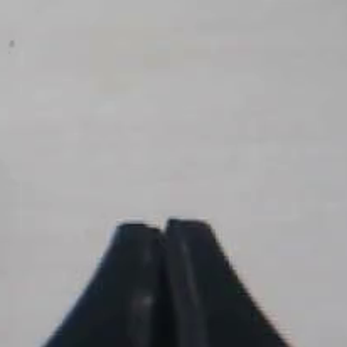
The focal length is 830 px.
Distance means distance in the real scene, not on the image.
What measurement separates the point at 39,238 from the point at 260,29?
21.4 cm

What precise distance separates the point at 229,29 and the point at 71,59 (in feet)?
0.339

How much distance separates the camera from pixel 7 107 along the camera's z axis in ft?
1.528

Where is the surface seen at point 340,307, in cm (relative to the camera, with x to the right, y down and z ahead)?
(6.9, 5.4, 35.4)

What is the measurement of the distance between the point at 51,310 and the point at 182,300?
0.885 ft

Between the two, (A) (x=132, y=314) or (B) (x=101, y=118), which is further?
(B) (x=101, y=118)

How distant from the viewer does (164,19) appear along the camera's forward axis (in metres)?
0.534

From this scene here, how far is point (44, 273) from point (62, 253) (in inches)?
0.54

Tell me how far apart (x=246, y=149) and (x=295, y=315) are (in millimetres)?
108

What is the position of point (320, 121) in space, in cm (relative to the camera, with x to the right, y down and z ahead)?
(7.9, -2.8, 44.7)

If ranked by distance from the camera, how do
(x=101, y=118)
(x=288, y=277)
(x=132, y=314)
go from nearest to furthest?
(x=132, y=314) → (x=288, y=277) → (x=101, y=118)

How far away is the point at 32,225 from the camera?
39.6 centimetres

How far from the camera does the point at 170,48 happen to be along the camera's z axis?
0.508m

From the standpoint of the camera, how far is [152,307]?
9.4cm

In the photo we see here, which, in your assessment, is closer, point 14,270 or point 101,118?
point 14,270

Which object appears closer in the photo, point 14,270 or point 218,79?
point 14,270

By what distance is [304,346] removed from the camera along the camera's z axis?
13.40 inches

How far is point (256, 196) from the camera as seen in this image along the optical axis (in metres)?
0.405

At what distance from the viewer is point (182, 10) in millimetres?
543

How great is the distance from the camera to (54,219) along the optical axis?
39.7 centimetres

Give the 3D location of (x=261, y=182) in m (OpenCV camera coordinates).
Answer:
(0.044, 0.004, 0.413)

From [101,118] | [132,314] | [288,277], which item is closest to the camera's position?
[132,314]

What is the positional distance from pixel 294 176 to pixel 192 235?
0.308 m
